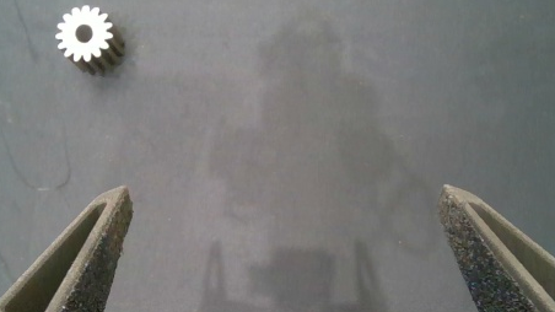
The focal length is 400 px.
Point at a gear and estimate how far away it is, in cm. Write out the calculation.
Position in the image: (90, 37)
Edge pixels: (68, 57), (110, 24)
Size in the image = √((110 - 68)² + (57 - 24)²) = 53 px
Real size ≈ 3.9 cm
Depth = focal length × real size / size in the image = 400 × 3.9 / 53 = 29.4 cm
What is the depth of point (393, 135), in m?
0.288
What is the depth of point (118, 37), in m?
0.299
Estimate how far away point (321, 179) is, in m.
0.289
